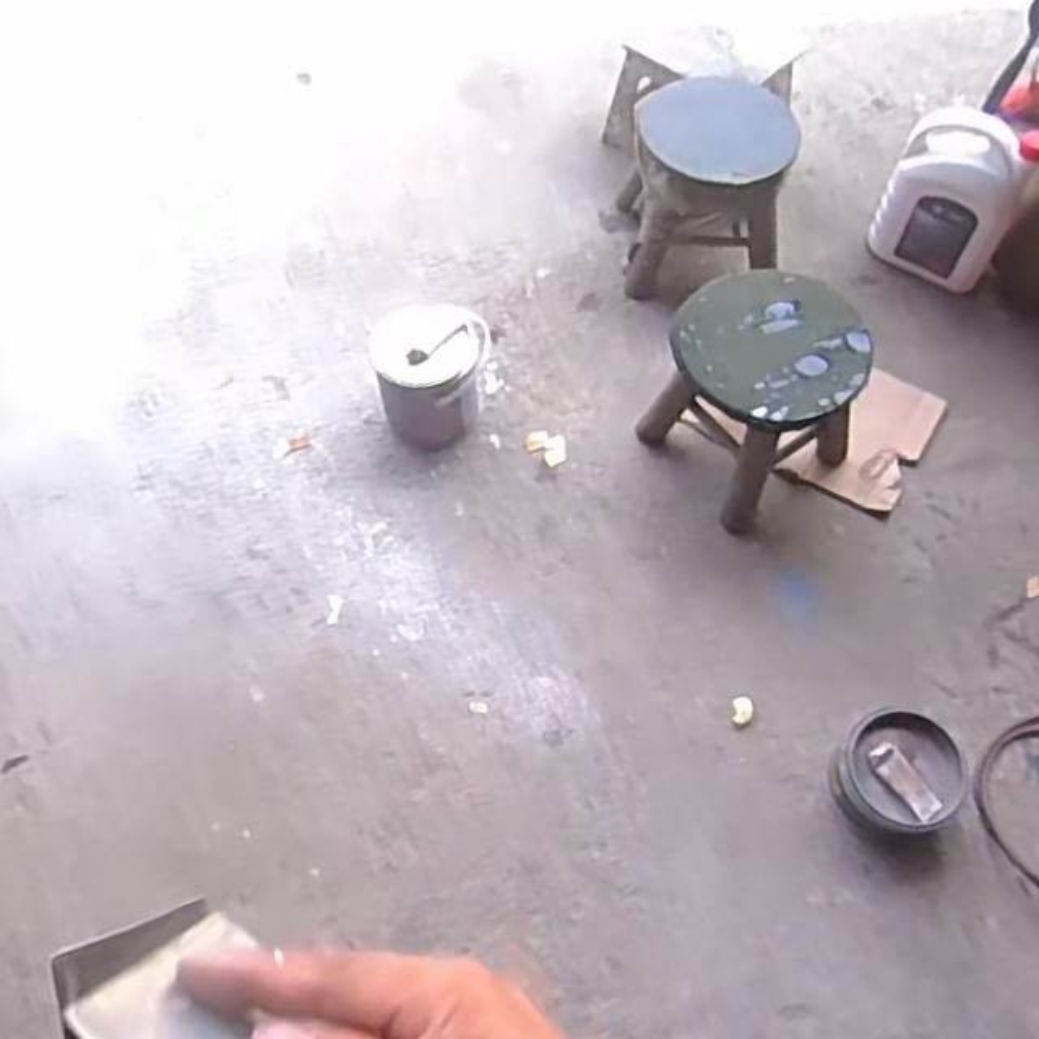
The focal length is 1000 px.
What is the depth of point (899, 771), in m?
1.254
